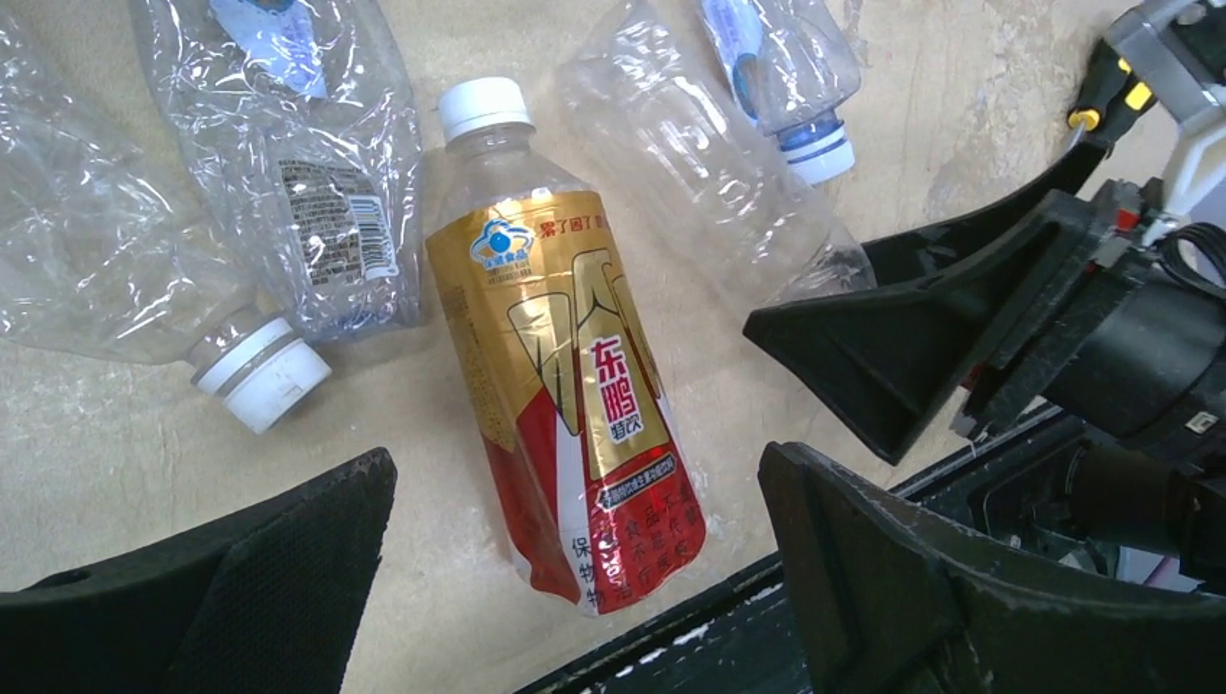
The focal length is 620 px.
(1) The bottle at <606, 527>: how wide? Round it.
Solution: Around 6 centimeters.
(2) how far the white cap at <483, 101> from the bottle at <606, 527>
Round it.
Solution: Around 15 centimeters.
(3) Quick question, how long is the bottle at <606, 527>? Round it.
Solution: Around 18 centimeters.
(4) From where this photo was taken, how far away is the white cap at <483, 101>? Round it.
Solution: Around 21 centimeters.
(5) Where along the depth axis is the bottle at <606, 527>, counting from the camera? Round it.
Solution: Around 20 centimeters.
